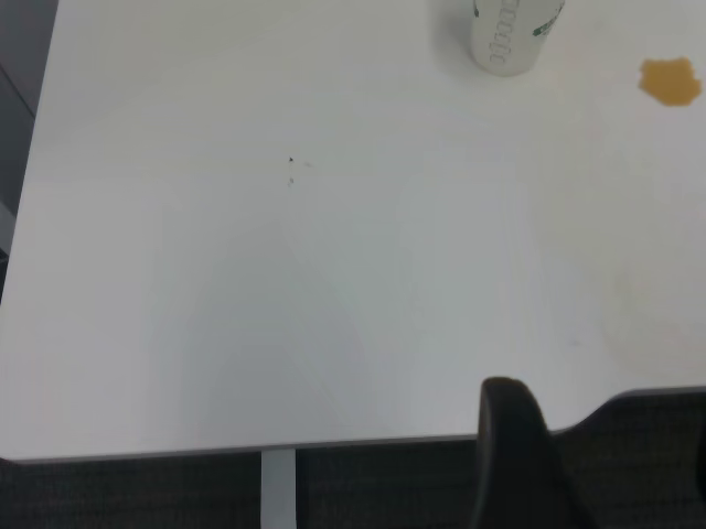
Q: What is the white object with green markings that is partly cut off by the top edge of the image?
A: A cup
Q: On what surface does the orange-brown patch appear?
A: A white tabletop
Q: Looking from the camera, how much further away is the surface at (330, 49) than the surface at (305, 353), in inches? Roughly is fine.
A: 5in.
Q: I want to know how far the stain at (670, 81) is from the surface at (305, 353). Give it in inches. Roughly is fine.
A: 16in.
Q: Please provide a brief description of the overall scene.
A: A mostly empty white tabletop is viewed from above, with a white cup bearing green markings at the top edge and an orange-brown patch near the upper right. A few small dark specks are visible on the surface. Dark flooring and a black object appear along the bottom of the view.
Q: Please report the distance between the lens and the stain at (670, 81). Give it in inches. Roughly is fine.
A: 23in.
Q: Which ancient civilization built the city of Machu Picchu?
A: Machu Picchu was built by the Inca civilization in the fifteenth century.
